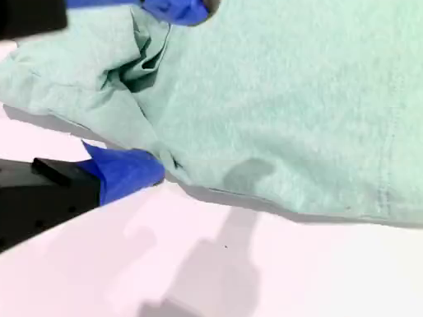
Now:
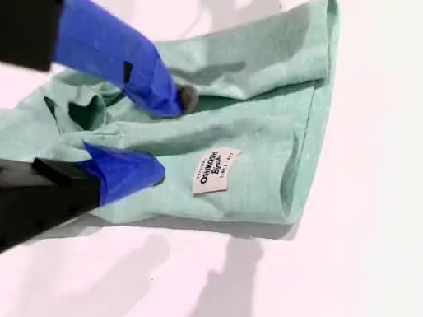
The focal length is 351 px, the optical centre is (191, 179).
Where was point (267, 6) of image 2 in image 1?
out of view
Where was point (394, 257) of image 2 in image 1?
out of view
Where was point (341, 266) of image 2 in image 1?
out of view
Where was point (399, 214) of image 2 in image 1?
out of view
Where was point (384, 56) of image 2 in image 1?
out of view
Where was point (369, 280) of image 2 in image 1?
out of view
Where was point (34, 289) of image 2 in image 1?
[101, 235]
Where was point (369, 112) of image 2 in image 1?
out of view
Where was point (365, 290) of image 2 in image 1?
out of view
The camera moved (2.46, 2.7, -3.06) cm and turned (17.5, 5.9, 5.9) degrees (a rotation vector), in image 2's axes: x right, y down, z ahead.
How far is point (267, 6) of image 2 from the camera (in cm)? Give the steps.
Same point in image 1: out of view, so can't triangulate
Depth ≈ 21.3 cm
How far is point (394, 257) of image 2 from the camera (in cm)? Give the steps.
Same point in image 1: out of view, so can't triangulate
Depth ≈ 12.4 cm
